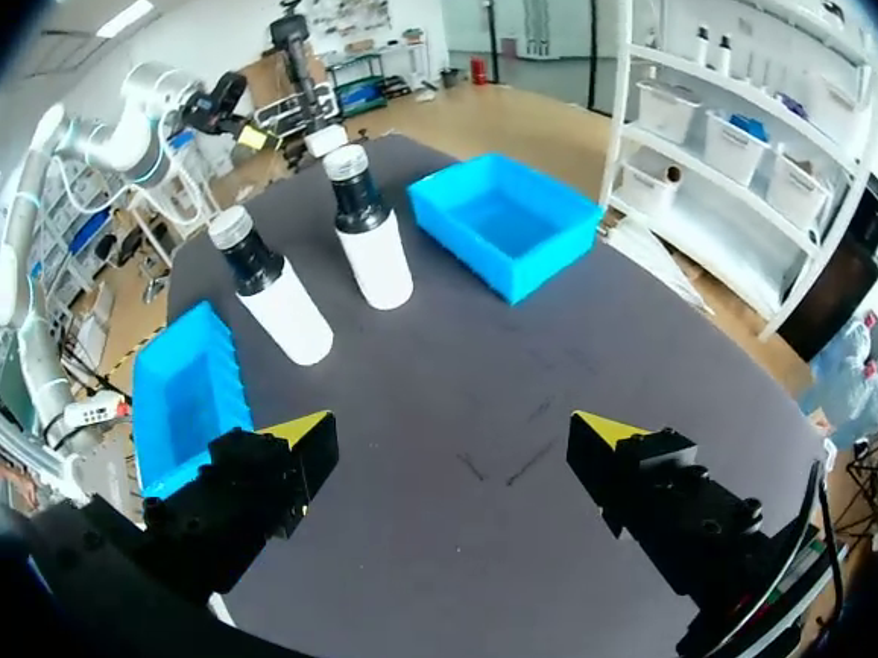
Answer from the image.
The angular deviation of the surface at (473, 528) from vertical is 90 degrees.
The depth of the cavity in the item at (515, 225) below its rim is 7 cm.
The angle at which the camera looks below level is 55 degrees.
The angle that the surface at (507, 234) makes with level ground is 1 degree.
